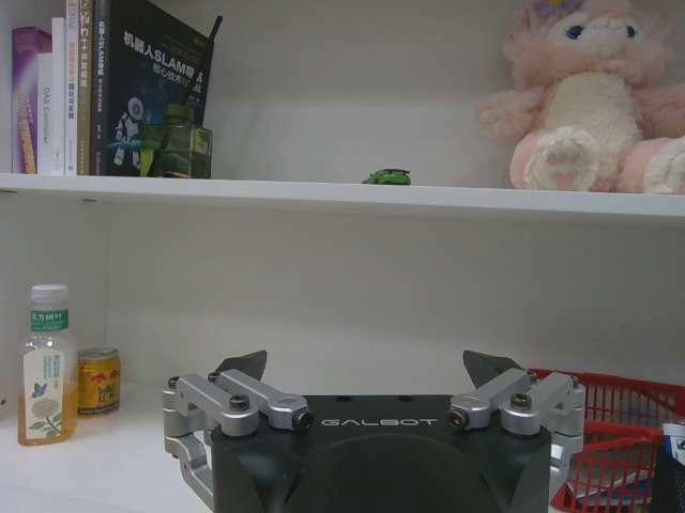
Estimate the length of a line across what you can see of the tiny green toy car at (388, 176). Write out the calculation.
Physical size ≈ 4.5 cm
Edges: (370, 176), (409, 177)
Size in pixels = sqrt((409 - 370)^2 + (177 - 176)^2) = 39 px
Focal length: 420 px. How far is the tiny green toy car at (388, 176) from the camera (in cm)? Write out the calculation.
Depth = focal length * physical size / size in pixels = 420 * 4.5 / 39 = 48.5 cm
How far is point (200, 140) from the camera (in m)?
0.587
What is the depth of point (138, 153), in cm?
59.3
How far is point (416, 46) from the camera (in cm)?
62.5
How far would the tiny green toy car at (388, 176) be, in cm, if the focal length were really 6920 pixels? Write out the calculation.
Depth = focal length * physical size / size in pixels = 6920 * 4.5 / 39 = 798.5 cm
